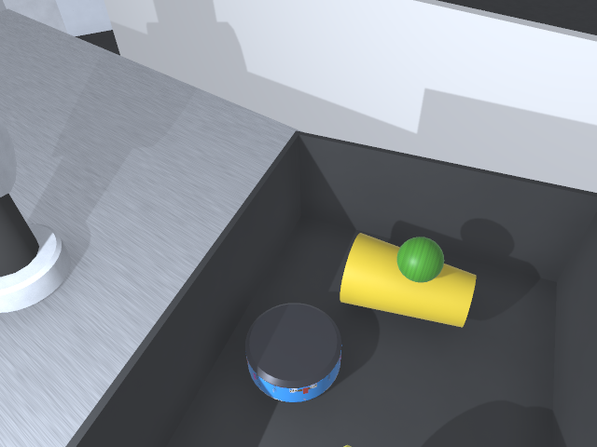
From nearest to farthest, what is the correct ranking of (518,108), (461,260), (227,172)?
(461,260) → (227,172) → (518,108)

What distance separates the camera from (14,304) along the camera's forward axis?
48.1 centimetres

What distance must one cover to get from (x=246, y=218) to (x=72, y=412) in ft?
0.745

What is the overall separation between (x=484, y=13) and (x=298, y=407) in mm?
628

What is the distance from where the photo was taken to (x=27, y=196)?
2.046 feet

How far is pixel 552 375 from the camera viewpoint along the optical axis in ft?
1.381

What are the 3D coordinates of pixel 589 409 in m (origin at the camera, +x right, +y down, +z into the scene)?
(0.200, 0.128, 0.325)

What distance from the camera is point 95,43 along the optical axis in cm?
320.2

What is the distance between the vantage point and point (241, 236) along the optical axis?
0.421m

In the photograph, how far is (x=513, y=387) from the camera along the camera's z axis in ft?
1.358

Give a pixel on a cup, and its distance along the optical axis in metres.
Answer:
(400, 293), 0.427 metres

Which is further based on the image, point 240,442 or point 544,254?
point 544,254

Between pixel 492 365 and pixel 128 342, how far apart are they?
34.3cm

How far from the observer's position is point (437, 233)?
51.3cm

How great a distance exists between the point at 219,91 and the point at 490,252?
895 mm

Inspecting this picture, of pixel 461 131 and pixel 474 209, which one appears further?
pixel 461 131

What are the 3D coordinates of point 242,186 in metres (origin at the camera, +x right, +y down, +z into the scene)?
(-0.075, -0.049, 0.626)

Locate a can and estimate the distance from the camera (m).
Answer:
(293, 352), 0.405 m

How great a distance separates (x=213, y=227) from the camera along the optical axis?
0.572 metres
